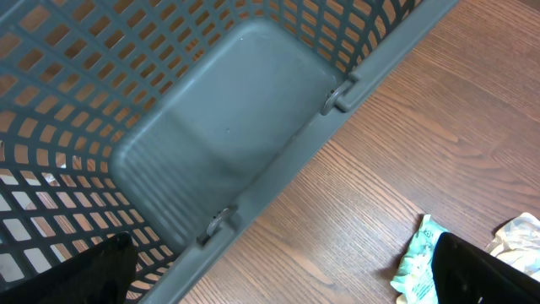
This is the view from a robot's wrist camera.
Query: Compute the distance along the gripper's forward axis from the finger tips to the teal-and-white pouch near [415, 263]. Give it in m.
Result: Roughly 0.187 metres.
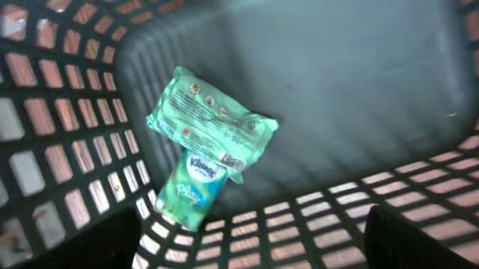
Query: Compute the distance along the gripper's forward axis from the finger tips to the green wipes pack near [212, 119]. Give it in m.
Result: Roughly 0.167 metres.
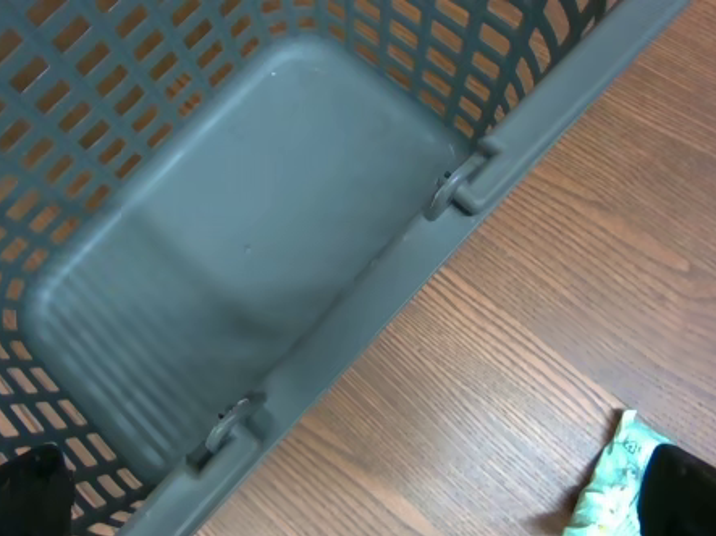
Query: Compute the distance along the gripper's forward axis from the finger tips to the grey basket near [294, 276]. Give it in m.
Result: Roughly 0.316 metres.
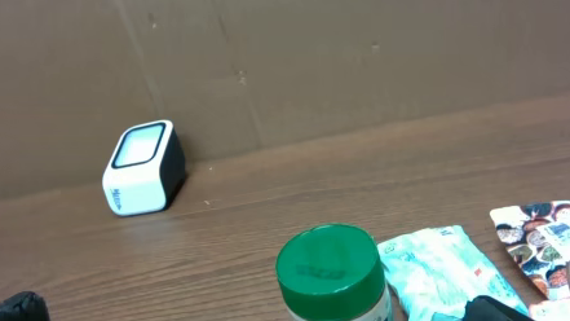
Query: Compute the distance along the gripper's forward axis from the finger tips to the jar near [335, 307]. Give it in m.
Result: Roughly 0.112 metres.
